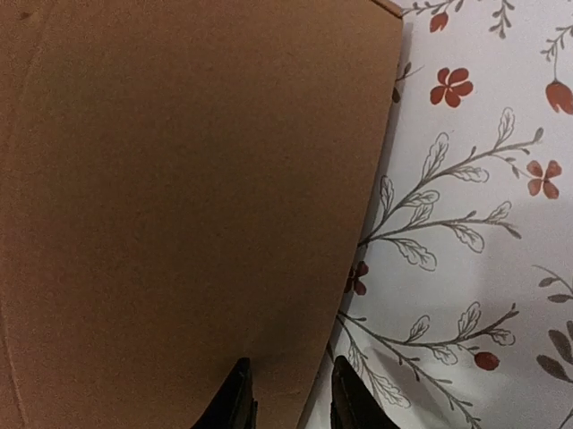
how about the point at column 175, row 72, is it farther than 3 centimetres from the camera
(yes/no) Yes
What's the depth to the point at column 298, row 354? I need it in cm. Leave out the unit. 10
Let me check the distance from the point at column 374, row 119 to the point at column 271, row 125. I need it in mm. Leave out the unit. 39
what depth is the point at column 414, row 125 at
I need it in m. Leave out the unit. 0.10
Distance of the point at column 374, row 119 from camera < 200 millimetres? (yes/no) Yes
